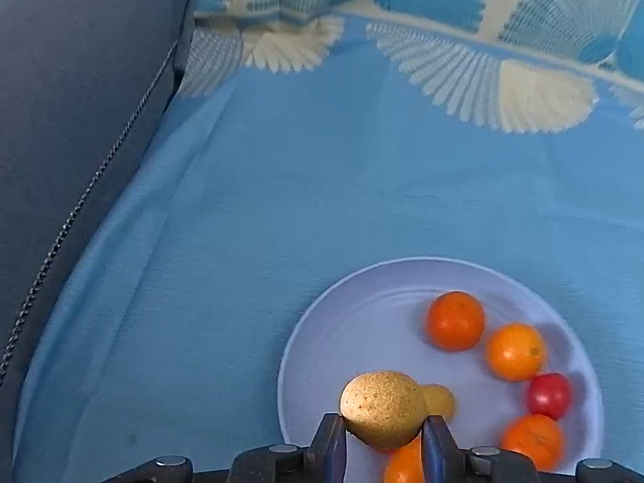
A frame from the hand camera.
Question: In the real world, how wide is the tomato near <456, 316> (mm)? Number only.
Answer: 38

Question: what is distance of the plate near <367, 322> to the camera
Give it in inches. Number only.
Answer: 12.8

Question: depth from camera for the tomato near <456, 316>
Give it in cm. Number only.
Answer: 31.6

